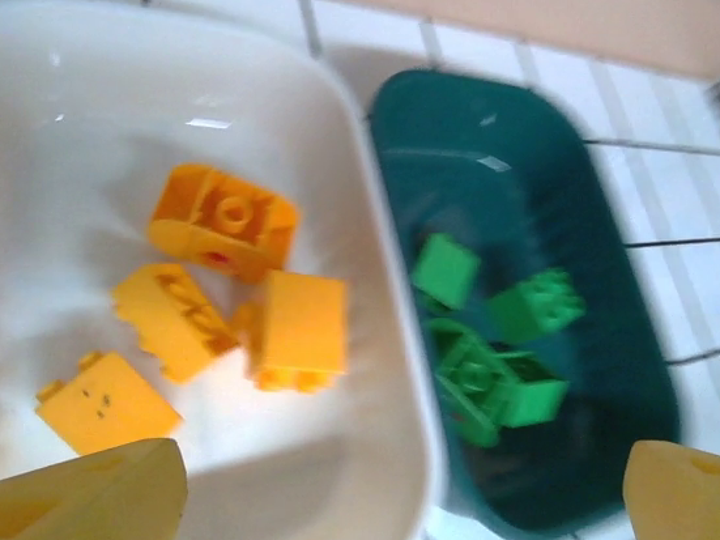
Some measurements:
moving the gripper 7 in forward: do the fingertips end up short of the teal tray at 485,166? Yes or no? yes
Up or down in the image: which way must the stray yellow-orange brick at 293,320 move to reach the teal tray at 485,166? up
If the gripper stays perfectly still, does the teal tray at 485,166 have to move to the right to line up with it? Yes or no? no
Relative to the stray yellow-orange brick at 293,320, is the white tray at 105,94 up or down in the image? up
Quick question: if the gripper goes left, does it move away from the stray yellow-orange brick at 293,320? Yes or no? no
